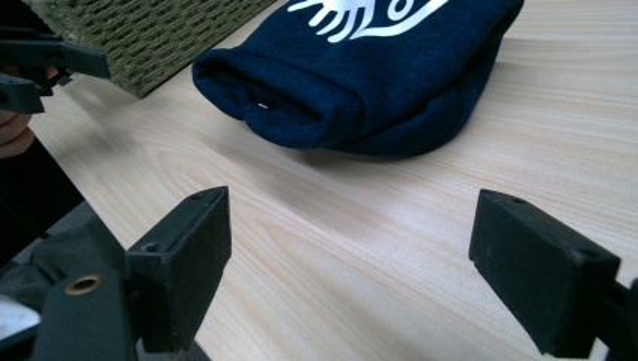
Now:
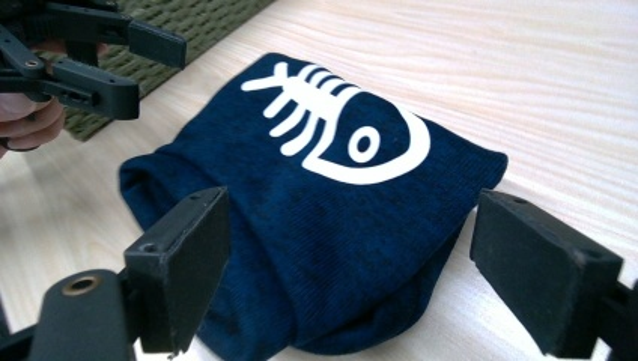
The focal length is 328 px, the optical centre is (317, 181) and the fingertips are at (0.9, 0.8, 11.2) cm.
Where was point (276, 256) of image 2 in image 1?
[337, 74]
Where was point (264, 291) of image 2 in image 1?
[332, 88]
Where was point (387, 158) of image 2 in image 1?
[422, 4]
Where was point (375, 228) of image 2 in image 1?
[419, 51]
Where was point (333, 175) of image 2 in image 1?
[378, 33]
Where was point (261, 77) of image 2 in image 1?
[302, 1]
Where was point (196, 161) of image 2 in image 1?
[258, 50]
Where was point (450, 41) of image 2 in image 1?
out of view
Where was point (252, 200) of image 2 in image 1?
[310, 60]
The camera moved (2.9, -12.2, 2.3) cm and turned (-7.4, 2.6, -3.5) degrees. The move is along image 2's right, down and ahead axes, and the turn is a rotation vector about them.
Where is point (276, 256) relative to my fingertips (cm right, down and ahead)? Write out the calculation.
Match in image 1: (337, 74)
Lens distortion: small
Corrected for the turn = (337, 74) rotated by (7.4, -2.6, 3.5) degrees = (331, 26)
Shift in y = 26 - 256 = -230 px
Pixels from centre = 26 - 181 = -155 px
Depth = (focal length · move down - pixels from centre · move ahead) / shift = (328 · (-12.2) - (-155) · 2.3) / (-230) = (-4001.6 - (-356.5)) / (-230) = -3645.1 / (-230) = 15.8 cm
Right of the camera = (x - centre x) · depth / focal length = (276 - 317) · 15.8 / 328 = -2.0 cm
Down from the camera = (y - centre y) · depth / focal length = (256 - 181) · 15.8 / 328 = 3.6 cm
From the fingertips = (right, down, depth) - fingertips = (-2.0, 3.6, 15.8) - (0.9, 0.8, 11.2) = (-2.9, 2.8, 4.6) cm
Is that point where the fingertips would close? no
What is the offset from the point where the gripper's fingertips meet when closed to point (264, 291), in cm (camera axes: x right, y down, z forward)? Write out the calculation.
Match in image 1: (332, 88)
Lens distortion: small
Corrected for the turn = (332, 88) rotated by (7.4, -2.6, 3.5) degrees = (325, 41)
Shift in y = 41 - 291 = -250 px
Pixels from centre = 41 - 181 = -140 px
Depth = (focal length · move down - pixels from centre · move ahead) / shift = (328 · (-12.2) - (-140) · 2.3) / (-250) = (-4001.6 - (-322)) / (-250) = -3679.6 / (-250) = 14.7 cm
Right of the camera = (x - centre x) · depth / focal length = (264 - 317) · 14.7 / 328 = -2.4 cm
Down from the camera = (y - centre y) · depth / focal length = (291 - 181) · 14.7 / 328 = 4.9 cm
From the fingertips = (right, down, depth) - fingertips = (-2.4, 4.9, 14.7) - (0.9, 0.8, 11.2) = (-3.3, 4.1, 3.5) cm
Is that point where the fingertips would close? no
